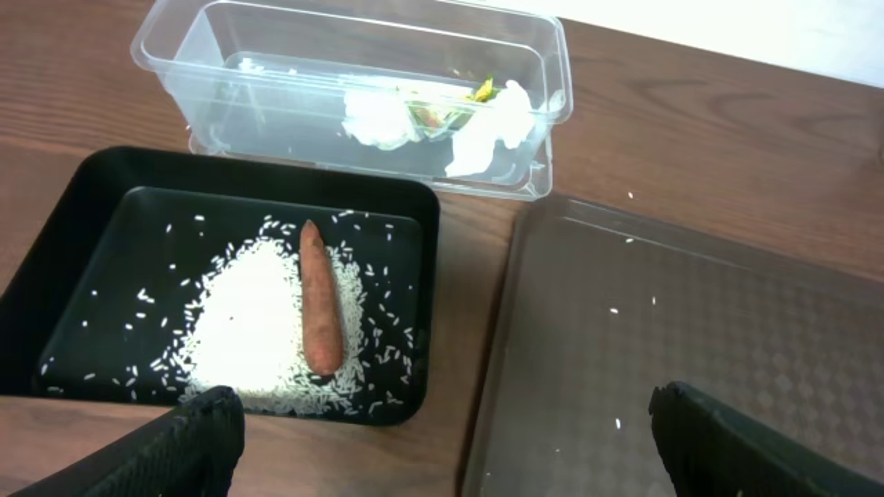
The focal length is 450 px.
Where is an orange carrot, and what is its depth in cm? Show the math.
Pixel: (319, 307)
Edges: (302, 299), (337, 298)
Apparent size = sqrt((337 - 302)**2 + (299 - 298)**2) = 35 px
Actual size ~ 2.4 cm
Distance from the camera = focal length * actual size / apparent size = 450 * 2.4 / 35 = 30.9 cm
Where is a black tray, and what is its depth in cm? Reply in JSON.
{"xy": [101, 234], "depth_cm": 34.2}
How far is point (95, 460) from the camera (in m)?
0.063
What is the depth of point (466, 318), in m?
0.353
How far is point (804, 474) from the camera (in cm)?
5.9
